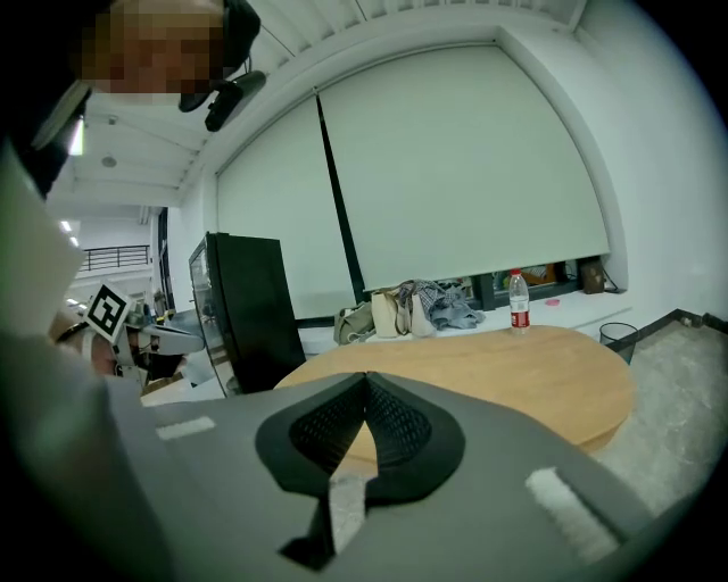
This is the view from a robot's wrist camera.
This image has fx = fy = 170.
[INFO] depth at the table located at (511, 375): 30.5 cm
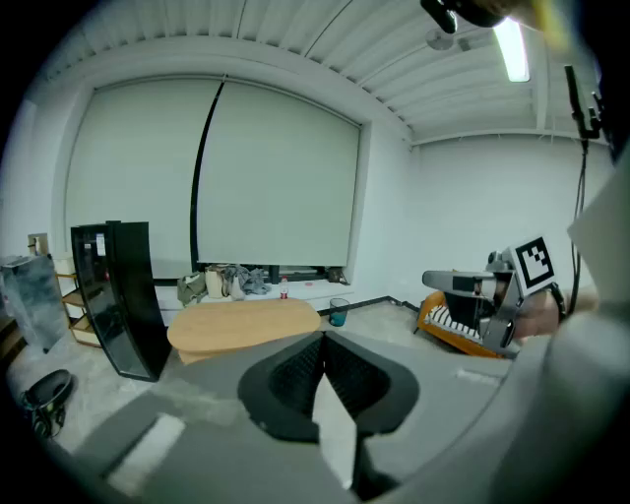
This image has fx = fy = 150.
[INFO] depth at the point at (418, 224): 201.0 cm
